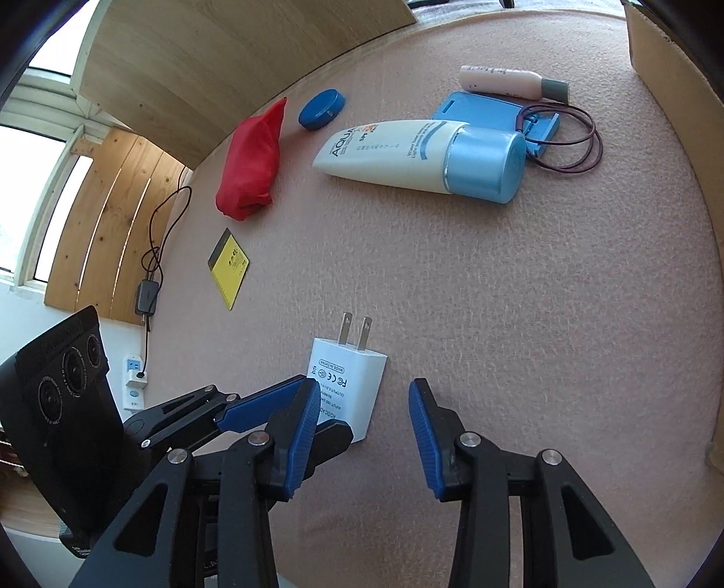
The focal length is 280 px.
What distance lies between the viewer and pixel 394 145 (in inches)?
4.84

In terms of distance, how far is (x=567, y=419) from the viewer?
8.4 centimetres

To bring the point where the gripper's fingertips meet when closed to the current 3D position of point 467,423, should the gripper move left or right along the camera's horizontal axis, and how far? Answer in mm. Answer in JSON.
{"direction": "right", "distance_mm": 44}

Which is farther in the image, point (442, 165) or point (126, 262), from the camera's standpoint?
point (126, 262)

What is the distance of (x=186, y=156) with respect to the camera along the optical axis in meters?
0.43

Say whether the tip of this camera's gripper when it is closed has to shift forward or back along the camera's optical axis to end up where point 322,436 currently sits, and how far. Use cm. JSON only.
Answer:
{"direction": "back", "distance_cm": 2.3}

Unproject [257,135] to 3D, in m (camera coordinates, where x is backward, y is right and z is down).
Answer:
(-0.192, -0.091, -0.154)

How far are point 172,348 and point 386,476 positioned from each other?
34.9 cm

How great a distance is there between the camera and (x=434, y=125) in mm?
112

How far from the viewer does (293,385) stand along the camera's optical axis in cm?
14.1

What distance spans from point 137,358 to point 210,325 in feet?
1.23

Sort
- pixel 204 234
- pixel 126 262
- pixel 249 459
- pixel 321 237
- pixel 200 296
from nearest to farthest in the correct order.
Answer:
pixel 249 459, pixel 321 237, pixel 200 296, pixel 204 234, pixel 126 262

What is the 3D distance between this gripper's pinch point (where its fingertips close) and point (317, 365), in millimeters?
26

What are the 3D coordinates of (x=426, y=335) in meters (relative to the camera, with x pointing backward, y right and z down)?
(-0.127, 0.029, 0.010)

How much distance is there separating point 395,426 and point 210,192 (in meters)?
0.41

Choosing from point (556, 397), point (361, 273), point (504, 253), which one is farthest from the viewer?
point (361, 273)

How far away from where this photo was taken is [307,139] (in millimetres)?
219

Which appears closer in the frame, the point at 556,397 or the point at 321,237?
the point at 556,397

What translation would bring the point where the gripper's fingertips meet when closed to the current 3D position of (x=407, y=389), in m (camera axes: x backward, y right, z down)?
(0.002, 0.020, -0.001)

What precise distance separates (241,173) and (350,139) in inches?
4.33

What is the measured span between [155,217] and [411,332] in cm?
65.0

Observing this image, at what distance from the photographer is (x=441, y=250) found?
129 mm

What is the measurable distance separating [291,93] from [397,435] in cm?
40.3

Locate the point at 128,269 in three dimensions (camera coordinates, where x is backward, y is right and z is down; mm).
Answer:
(-435, -504, -96)

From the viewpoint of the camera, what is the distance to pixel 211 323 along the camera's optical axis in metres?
0.26

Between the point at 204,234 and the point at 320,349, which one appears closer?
the point at 320,349

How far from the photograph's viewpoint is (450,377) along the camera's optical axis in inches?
4.60
